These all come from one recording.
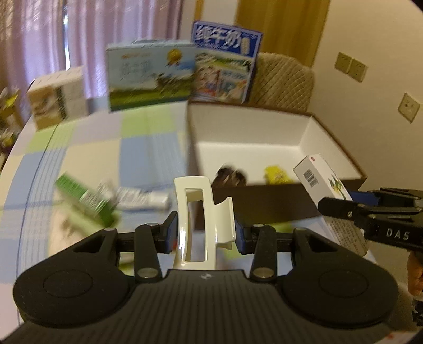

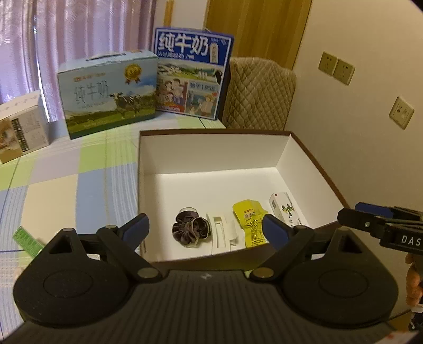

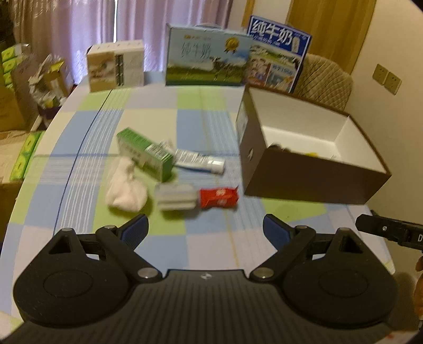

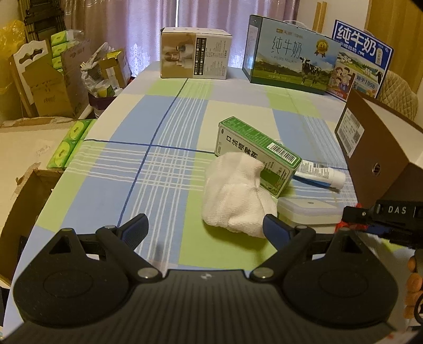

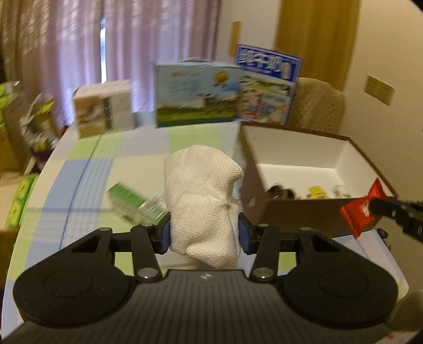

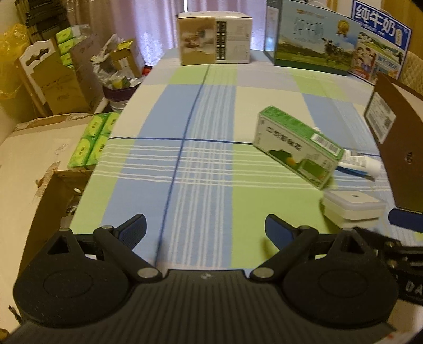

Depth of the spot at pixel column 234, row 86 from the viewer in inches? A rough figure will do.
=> 15
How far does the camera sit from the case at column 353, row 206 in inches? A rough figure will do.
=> 6
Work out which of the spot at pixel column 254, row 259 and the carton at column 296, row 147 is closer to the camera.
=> spot at pixel column 254, row 259
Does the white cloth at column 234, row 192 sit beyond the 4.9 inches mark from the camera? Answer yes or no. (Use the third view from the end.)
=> yes
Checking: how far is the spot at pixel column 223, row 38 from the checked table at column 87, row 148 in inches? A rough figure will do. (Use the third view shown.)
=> 20
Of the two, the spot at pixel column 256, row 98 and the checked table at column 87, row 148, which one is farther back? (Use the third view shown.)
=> spot at pixel column 256, row 98
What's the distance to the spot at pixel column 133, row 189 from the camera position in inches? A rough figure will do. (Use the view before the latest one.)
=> 16
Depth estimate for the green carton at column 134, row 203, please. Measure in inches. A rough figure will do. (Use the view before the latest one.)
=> 12
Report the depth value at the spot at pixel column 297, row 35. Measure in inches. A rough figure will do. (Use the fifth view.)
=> 24
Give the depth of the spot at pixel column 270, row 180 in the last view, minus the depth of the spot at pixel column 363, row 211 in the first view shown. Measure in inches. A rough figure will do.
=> 4
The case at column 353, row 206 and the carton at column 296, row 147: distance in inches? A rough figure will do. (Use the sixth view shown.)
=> 4
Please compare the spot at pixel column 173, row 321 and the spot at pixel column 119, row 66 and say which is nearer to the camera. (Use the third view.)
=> spot at pixel column 173, row 321
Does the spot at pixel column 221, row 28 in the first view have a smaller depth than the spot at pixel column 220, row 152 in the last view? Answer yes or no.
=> no
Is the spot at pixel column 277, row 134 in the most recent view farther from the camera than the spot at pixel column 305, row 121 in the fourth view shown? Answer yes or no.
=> no
